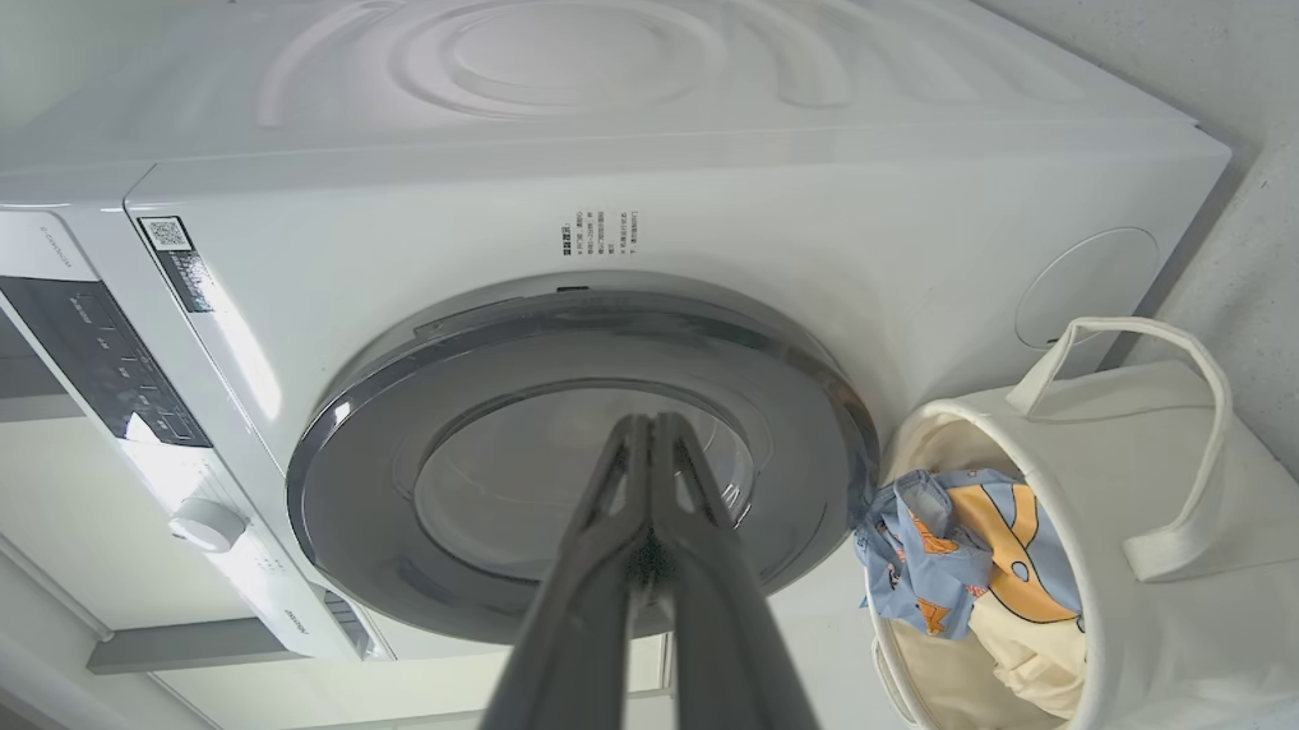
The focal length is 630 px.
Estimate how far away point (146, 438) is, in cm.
46.9
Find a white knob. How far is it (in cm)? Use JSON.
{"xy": [206, 522], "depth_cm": 51.5}
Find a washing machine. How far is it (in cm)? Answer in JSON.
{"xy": [416, 231], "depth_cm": 36.8}
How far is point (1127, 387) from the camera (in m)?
0.43
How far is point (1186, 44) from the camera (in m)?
0.47
